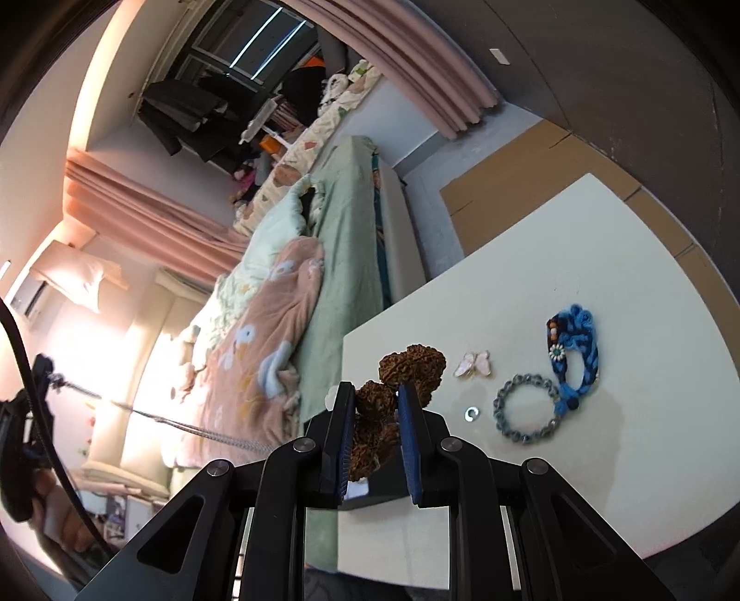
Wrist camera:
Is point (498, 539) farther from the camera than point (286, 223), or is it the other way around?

point (286, 223)

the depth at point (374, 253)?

0.743 m

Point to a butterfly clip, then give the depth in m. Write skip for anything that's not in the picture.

(471, 364), 0.268 m

